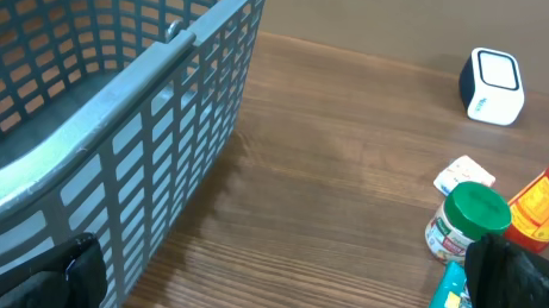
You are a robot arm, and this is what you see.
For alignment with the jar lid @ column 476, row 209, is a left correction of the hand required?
No.
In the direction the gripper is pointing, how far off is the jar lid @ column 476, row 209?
26.0 cm.
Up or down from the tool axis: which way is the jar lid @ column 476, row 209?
Down.
